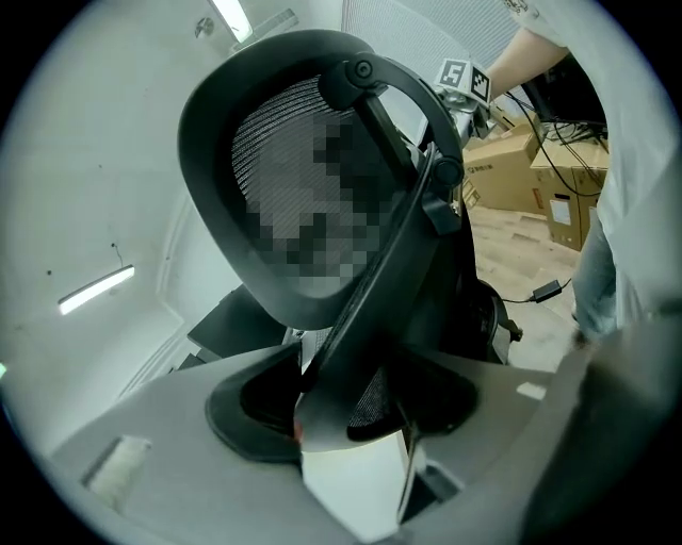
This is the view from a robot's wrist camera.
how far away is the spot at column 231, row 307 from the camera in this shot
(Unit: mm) 578mm, roughly.
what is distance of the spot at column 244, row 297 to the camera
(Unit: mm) Approximately 677mm.
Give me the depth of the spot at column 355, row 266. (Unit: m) Around 0.113m.
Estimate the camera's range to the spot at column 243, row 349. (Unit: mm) 467mm or so.
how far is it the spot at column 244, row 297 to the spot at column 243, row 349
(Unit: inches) The distance is about 11.1in.
